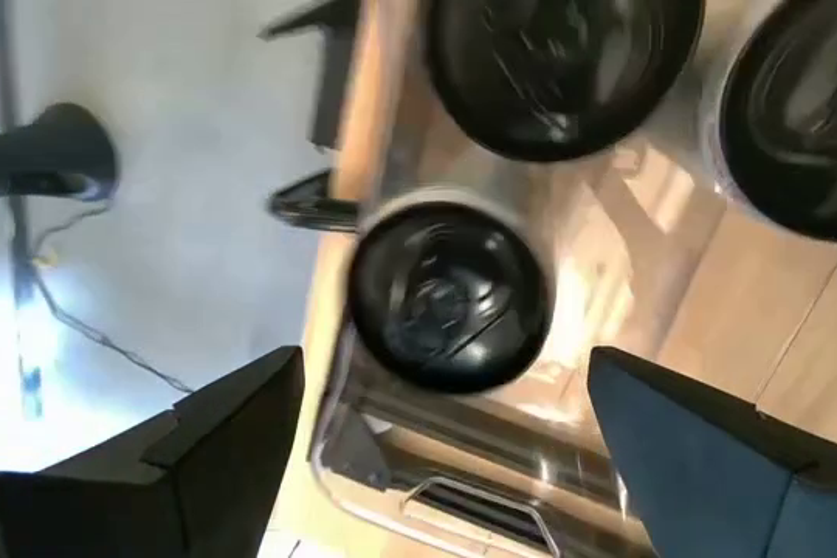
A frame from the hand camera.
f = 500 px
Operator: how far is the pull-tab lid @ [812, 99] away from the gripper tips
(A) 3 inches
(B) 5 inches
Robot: A
